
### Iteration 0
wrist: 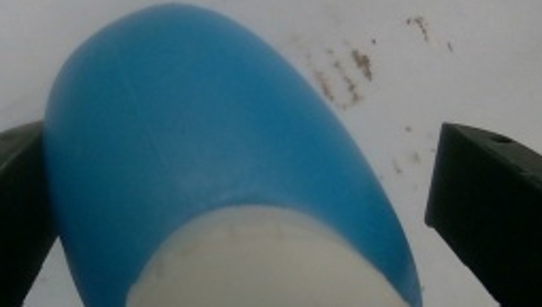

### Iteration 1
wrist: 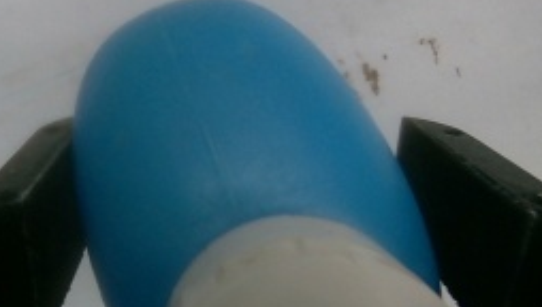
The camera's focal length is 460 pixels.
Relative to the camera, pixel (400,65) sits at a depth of 238 millimetres.
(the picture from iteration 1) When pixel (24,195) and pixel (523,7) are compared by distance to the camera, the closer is pixel (24,195).
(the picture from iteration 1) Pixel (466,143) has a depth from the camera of 96 millimetres.
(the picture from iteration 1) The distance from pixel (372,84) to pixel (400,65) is 17 millimetres.
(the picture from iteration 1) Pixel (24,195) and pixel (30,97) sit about 166 millimetres from each other.
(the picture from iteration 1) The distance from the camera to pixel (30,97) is 210 millimetres.
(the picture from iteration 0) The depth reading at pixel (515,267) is 88 millimetres.
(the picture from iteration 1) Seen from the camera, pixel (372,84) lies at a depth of 237 millimetres.
